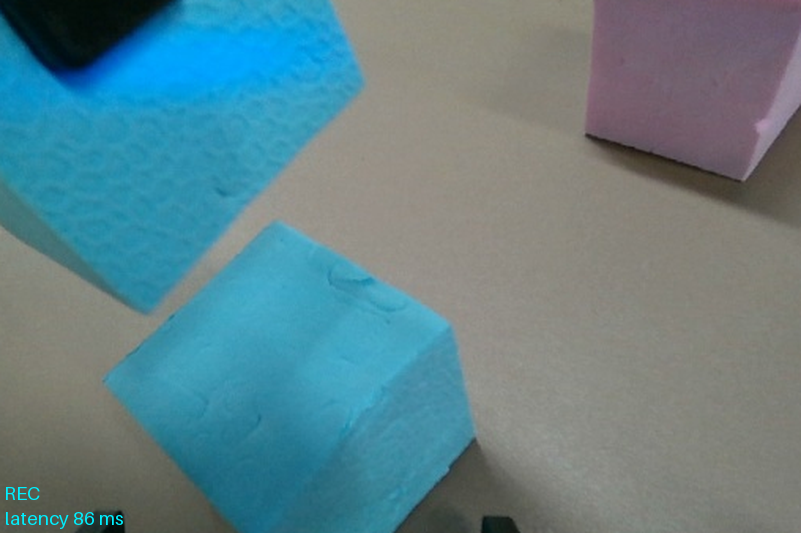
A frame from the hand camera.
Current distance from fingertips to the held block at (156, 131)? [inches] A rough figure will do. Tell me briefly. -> It measures 4 inches.
